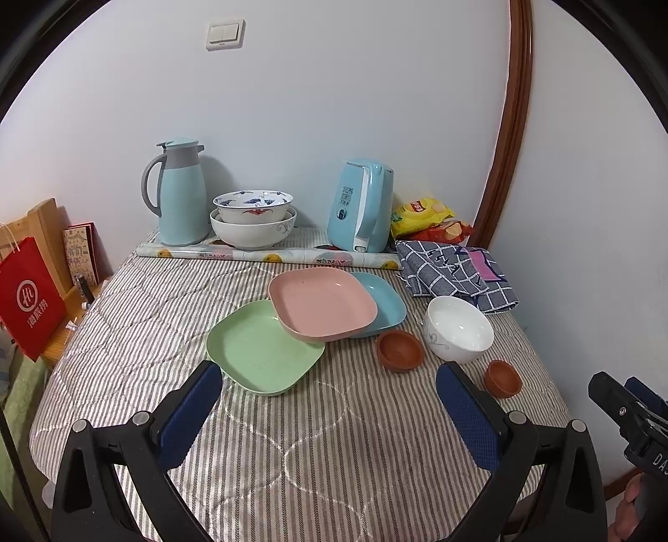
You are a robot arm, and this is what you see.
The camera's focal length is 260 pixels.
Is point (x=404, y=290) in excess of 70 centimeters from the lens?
no
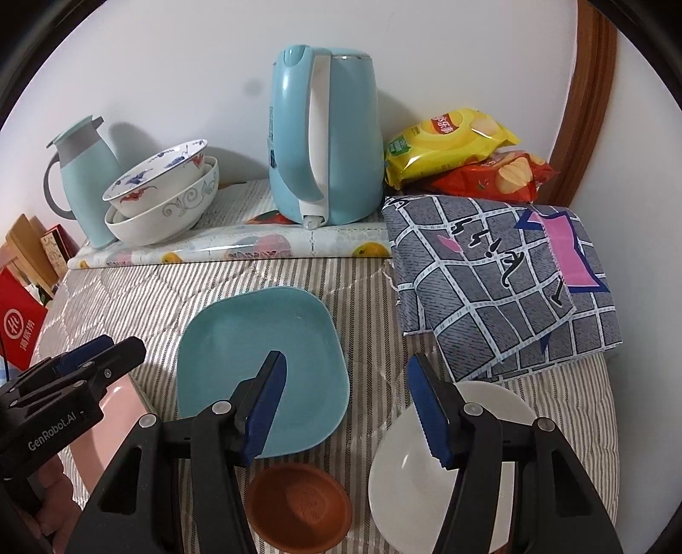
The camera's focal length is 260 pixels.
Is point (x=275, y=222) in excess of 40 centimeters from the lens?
no
